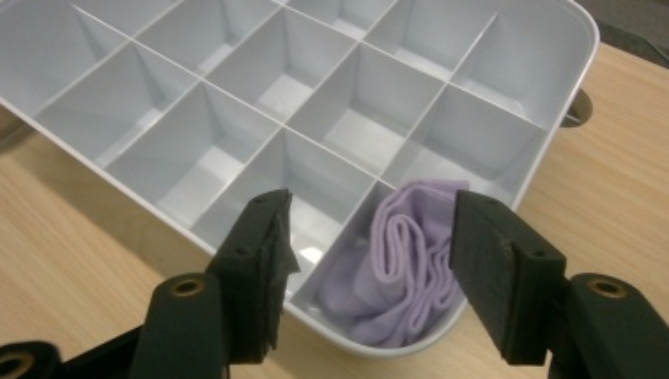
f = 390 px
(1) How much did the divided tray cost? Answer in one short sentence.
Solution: I can't tell what the tray cost from a photo.
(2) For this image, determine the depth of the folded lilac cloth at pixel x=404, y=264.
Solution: 6.7 in, roughly.
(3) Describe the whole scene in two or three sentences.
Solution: A pale grey tray divided into many compartments sits on a light wood-look surface. A bunched lilac piece of fabric fills a corner compartment, while the other compartments in view look empty. Two black gripper fingers reach in from the bottom of the view, on either side of the fabric.
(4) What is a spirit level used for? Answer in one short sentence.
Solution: It shows whether a surface is level or upright.
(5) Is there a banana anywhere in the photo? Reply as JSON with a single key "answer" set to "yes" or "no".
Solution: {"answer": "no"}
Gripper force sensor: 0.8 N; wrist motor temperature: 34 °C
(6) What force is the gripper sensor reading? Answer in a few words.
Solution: 0.8 N
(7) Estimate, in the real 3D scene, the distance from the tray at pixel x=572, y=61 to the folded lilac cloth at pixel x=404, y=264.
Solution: 6.5 in
